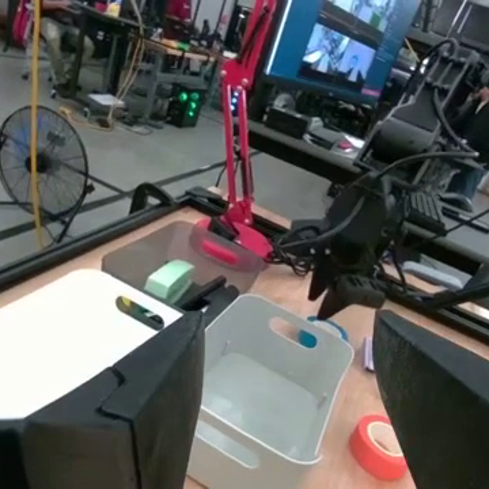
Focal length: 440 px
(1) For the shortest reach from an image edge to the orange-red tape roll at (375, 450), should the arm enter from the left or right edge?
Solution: right
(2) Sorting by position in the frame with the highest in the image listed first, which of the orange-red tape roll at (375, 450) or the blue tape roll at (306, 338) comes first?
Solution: the blue tape roll
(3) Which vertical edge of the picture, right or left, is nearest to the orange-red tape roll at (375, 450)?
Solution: right
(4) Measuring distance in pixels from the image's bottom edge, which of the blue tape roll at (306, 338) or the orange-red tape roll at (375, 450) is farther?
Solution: the blue tape roll
